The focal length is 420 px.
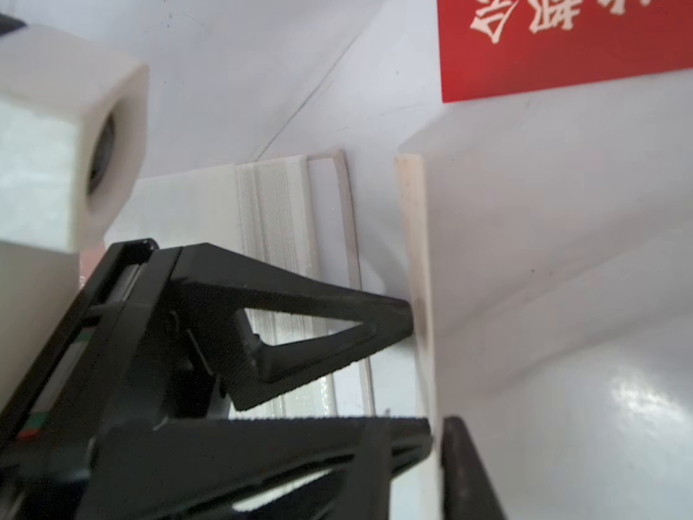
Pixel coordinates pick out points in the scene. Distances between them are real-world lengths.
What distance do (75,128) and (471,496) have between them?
83mm

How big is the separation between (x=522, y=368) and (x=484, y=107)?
0.259 feet

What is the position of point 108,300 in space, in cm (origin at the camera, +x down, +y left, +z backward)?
(1.0, 6.8, -13.7)

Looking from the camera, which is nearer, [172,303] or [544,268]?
[544,268]

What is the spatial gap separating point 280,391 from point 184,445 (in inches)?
2.54

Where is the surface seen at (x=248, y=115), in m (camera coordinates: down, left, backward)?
(-0.068, 0.047, -0.210)

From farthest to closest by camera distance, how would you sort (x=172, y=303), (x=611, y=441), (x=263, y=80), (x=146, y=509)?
(x=263, y=80) → (x=172, y=303) → (x=611, y=441) → (x=146, y=509)

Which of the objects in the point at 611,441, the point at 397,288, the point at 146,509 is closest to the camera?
the point at 146,509

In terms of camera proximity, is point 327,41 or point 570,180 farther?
point 327,41

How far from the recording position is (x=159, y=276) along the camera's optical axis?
0.457ft

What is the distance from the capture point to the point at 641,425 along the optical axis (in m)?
0.109

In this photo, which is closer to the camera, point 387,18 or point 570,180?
point 570,180

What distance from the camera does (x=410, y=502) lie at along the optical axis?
0.591ft

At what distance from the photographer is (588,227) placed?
10.7 centimetres

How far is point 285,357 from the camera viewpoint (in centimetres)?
16.6

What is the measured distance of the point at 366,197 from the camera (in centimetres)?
16.4

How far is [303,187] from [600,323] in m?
0.126

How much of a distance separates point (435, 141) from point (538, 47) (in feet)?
0.142

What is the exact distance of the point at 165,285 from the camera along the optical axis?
0.137m

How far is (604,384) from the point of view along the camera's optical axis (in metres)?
0.114

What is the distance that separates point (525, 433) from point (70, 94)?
0.143 meters

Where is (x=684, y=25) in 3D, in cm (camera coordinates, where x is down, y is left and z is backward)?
(-5.1, -8.0, -8.1)

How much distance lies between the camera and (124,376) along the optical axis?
11.2 centimetres
